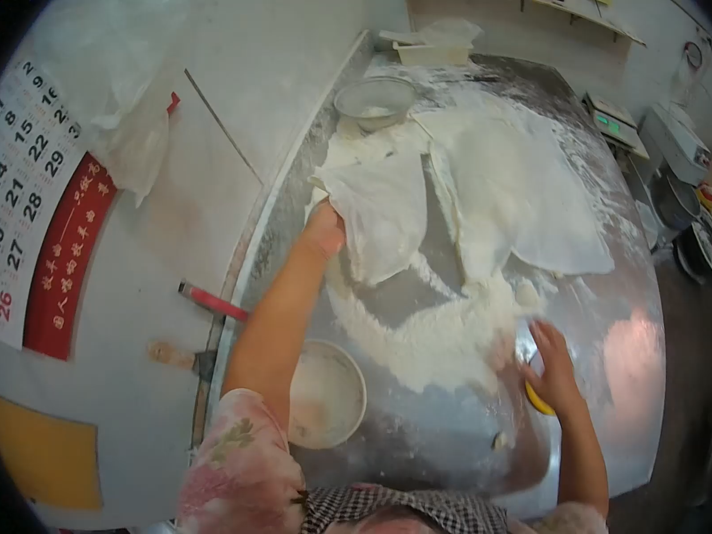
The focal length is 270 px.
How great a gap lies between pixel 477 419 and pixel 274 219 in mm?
563

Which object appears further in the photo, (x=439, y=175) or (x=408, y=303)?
(x=439, y=175)

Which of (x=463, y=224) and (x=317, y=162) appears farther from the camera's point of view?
(x=317, y=162)

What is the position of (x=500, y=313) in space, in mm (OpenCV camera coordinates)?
(279, 90, 473)

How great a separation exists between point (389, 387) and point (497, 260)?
13.16 inches

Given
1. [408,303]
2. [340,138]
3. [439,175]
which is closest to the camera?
[408,303]

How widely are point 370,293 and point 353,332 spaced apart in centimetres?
8.9

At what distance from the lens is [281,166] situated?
0.58 meters

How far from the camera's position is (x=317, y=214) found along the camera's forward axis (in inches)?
15.64

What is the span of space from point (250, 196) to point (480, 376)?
55.8 centimetres

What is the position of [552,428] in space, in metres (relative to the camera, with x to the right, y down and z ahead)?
(0.368, 0.310, 0.350)

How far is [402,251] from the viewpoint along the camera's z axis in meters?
0.49

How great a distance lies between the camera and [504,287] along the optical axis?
49.3cm

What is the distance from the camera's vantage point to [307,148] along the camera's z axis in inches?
25.46

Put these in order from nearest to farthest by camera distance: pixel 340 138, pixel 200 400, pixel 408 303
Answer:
pixel 200 400, pixel 408 303, pixel 340 138

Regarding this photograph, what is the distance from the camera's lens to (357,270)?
1.530 ft

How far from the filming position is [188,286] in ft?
1.01

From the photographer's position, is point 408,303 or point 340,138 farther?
point 340,138

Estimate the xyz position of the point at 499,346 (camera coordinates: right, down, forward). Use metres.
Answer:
(0.268, 0.149, 0.446)

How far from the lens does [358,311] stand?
0.56 metres

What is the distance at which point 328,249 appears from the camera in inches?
16.11

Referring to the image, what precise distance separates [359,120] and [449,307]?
63.1cm

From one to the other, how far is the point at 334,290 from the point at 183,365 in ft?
1.14
